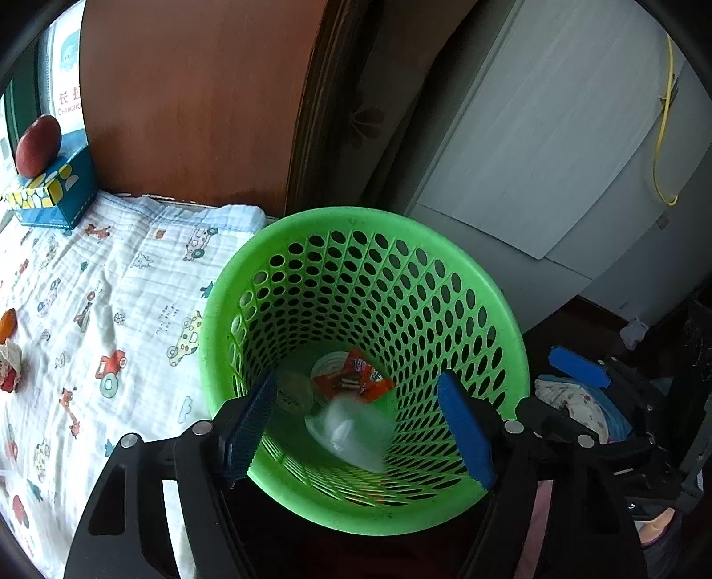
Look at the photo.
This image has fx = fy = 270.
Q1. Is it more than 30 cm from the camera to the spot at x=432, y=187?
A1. Yes

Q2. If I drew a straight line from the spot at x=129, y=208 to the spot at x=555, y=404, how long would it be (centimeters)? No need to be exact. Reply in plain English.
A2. The estimated distance from the spot at x=555, y=404 to the spot at x=129, y=208 is 93 cm.

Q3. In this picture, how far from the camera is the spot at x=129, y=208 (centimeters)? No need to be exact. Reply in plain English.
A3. The estimated depth of the spot at x=129, y=208 from the camera is 24 cm.

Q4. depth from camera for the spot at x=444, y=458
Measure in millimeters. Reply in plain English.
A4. The distance from the camera to the spot at x=444, y=458 is 214 mm.

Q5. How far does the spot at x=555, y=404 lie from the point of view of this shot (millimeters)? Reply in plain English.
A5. The spot at x=555, y=404 lies at roughly 530 mm from the camera.

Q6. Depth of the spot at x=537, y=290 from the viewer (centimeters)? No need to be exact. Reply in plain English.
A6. The spot at x=537, y=290 appears at a camera distance of 69 cm.

